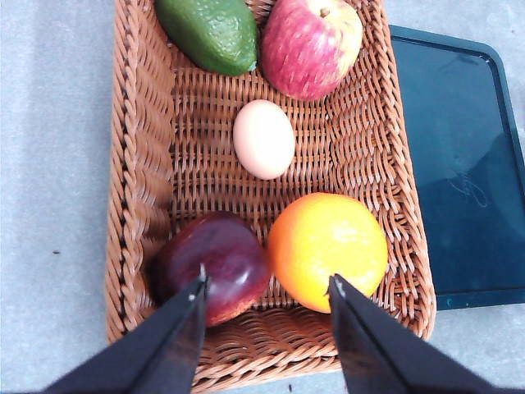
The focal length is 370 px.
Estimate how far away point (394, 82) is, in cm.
28.2
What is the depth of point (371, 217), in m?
0.240
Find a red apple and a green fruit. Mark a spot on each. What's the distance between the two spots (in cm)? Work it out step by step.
Red apple: pixel (312, 37), depth ≈ 24.8 cm
Green fruit: pixel (214, 30), depth ≈ 25.2 cm
Difference in the image plane ≈ 6.6 cm
Depth difference = 25.2 - 24.8 = 0.4 cm
Distance = √(difference in the image plane² + depth difference²) = √(6.6² + 0.4²) = 6.6 cm
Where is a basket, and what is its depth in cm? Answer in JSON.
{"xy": [177, 171], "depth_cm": 26.8}
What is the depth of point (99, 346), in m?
0.236
